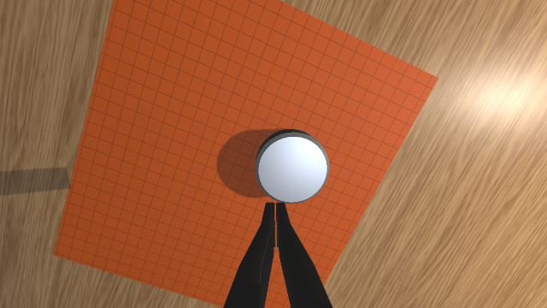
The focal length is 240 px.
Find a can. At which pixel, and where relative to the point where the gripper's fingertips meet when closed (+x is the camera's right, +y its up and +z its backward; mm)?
(291,166), offset (19, 29, -102)

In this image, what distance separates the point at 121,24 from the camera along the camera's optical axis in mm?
259

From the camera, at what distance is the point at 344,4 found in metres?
0.261

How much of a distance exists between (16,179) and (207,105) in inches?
10.10

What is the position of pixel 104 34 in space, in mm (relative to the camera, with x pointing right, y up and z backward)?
(-184, 130, -261)

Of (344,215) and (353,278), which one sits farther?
(353,278)

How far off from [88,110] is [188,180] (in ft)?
0.455

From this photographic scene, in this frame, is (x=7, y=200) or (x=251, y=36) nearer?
(x=251, y=36)

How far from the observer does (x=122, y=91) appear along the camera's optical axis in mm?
275

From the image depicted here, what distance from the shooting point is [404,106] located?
290 mm

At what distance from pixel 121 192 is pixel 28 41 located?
19.0 cm

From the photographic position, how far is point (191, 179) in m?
0.304

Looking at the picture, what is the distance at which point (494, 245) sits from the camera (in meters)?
0.343

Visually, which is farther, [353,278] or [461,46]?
[353,278]

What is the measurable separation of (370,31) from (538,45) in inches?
7.84

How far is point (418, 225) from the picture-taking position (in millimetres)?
332

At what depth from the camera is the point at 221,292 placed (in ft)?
1.139

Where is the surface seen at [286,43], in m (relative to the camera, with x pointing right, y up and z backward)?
(0.015, 0.124, -0.268)
